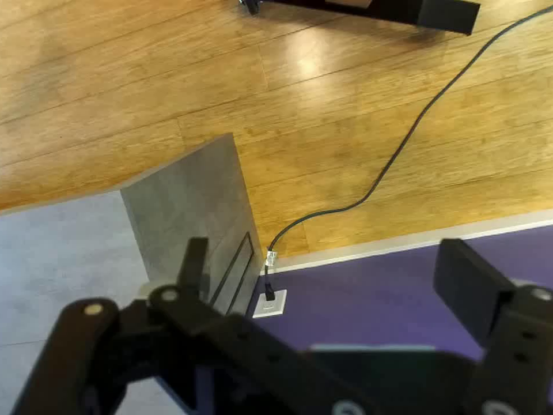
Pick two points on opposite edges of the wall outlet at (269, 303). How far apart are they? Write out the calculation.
True size: about 7.9 cm
Edges: (255, 306), (285, 301)
Size in pixels = sqrt((285 - 255)^2 + (306 - 301)^2) = 30 px
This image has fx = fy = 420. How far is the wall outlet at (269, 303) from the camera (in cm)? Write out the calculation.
Distance = focal length * true size / size in pixels = 420 * 7.9 / 30 = 110.6 cm
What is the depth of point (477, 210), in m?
1.200
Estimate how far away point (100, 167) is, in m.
1.361
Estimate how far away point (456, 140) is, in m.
1.151
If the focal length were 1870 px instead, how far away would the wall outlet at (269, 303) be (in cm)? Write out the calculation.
Distance = focal length * true size / size in pixels = 1870 * 7.9 / 30 = 492.4 cm
